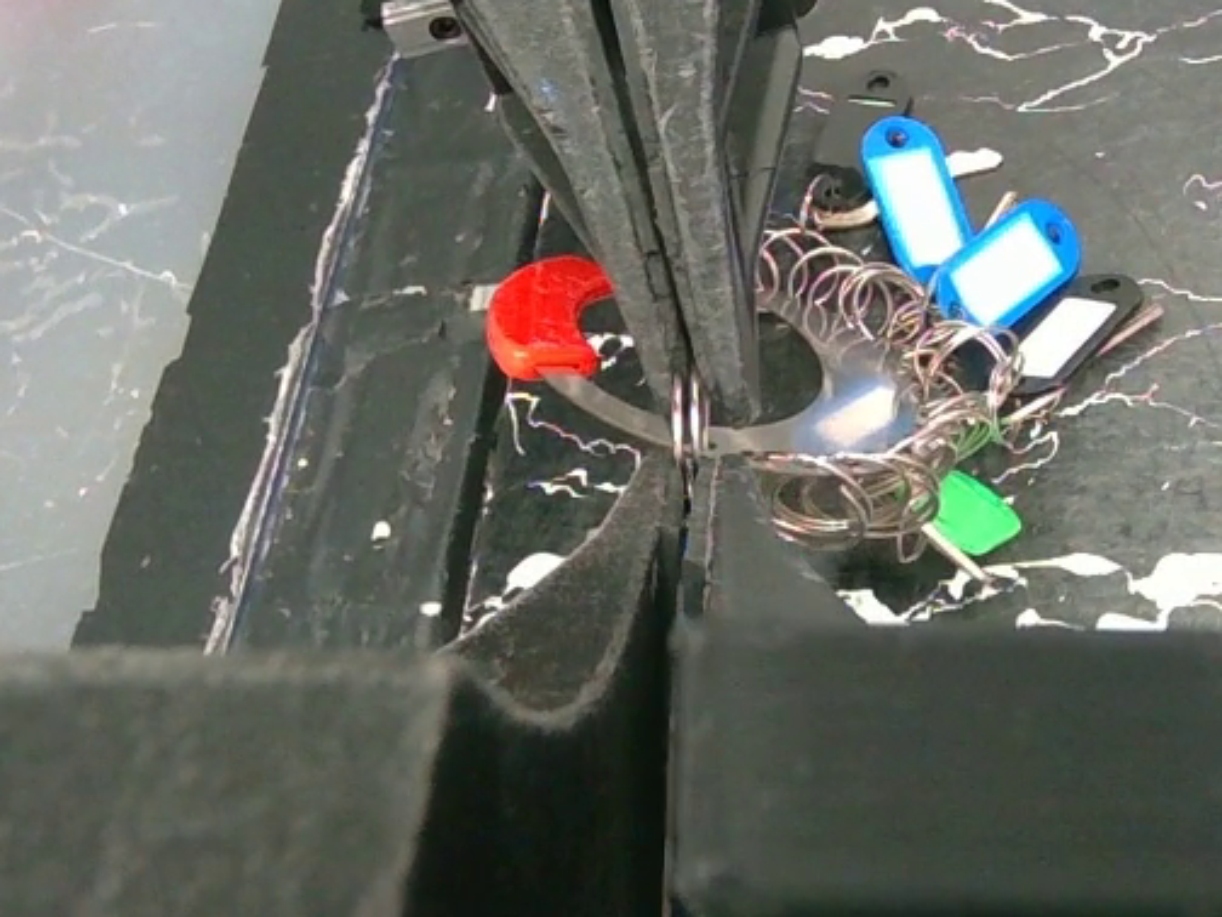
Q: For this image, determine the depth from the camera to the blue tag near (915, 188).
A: 10.3 inches
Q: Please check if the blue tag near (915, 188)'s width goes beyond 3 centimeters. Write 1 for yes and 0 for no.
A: 0
